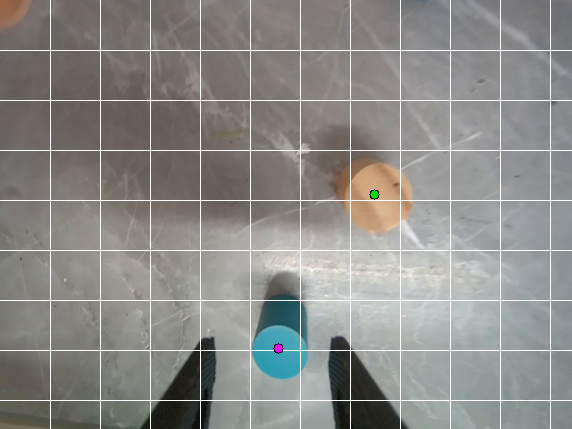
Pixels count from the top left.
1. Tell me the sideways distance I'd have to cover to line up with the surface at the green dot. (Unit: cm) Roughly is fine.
5cm right
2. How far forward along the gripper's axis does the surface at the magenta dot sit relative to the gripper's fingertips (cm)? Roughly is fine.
4cm
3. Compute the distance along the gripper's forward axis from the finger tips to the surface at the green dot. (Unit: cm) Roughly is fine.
5cm
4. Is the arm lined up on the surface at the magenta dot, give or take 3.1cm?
No
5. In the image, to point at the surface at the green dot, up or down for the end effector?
Up
